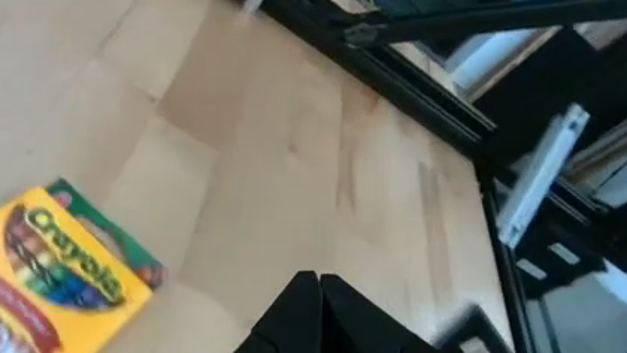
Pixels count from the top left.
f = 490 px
- lens-to-point at [339, 231] distance: 39.3 cm
- relative depth the point at [562, 278] wrt the point at [0, 114]: 42.5 cm
- the point at [254, 83] rearward offset from the point at [63, 75]: 14.7 cm
